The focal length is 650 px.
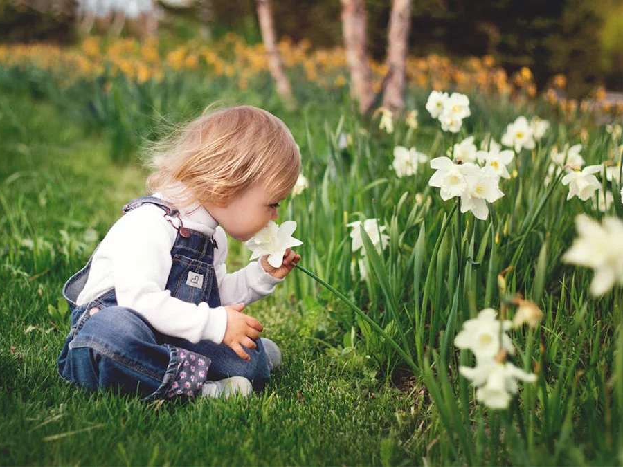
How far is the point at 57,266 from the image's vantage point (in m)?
2.72

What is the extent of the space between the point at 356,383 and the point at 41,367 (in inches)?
35.6

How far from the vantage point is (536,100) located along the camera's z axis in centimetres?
557

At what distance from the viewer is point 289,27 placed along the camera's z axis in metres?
16.4

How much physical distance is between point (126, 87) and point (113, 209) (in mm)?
1868

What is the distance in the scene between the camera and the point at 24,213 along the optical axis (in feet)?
9.83

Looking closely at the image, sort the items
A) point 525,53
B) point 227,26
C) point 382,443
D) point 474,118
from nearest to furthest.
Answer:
point 382,443 → point 474,118 → point 525,53 → point 227,26

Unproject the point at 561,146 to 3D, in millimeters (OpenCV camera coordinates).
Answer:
(1145, -399, 2929)

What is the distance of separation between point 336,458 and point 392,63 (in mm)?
3941

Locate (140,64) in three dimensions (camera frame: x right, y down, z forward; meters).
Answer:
(-1.81, -1.79, 6.98)

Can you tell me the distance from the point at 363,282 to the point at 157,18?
19.1m

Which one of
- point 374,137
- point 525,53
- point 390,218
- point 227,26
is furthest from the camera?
point 227,26

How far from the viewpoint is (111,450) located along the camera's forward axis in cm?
147

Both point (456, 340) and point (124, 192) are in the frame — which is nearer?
point (456, 340)

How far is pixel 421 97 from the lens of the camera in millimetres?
5331

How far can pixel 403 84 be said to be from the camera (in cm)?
494

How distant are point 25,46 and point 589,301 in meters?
17.9

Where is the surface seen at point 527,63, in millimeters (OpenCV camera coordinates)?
(4043, -3170, 11991)

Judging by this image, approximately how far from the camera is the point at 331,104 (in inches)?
184

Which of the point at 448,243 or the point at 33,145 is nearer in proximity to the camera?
the point at 448,243

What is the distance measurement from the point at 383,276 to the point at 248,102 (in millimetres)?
3538

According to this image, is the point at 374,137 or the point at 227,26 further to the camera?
the point at 227,26

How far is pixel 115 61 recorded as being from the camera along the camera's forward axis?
304 inches
